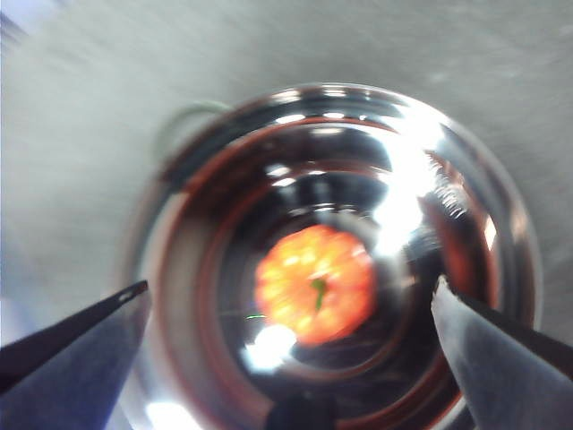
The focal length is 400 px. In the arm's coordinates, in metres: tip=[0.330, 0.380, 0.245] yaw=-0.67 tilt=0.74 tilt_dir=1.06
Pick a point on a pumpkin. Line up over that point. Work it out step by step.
Pumpkin: pixel (315, 285)
Spot straight below the gripper: (319, 325)
Gap right in the image ≈ -0.002 m
Gap up in the image ≈ 0.024 m
Image right, in the arm's axes = (cos(yaw), sin(yaw)) = (cos(-0.67), sin(-0.67)) = (0.784, -0.621)
Image up, in the arm's axes = (-sin(yaw), cos(yaw)) = (0.621, 0.784)
Move = gap right · image right + gap up · image up = -0.002 · (0.784, -0.621) + 0.024 · (0.621, 0.784) = (0.013, 0.020) m
Target = tip + move = (0.330, 0.380) + (0.013, 0.020) = (0.343, 0.400) m
Length of the move = √(0.013² + 0.020²) = 0.024 m
Lined up to begin with (within 0.02 m)? 0.024 ≥ 0.02, so no
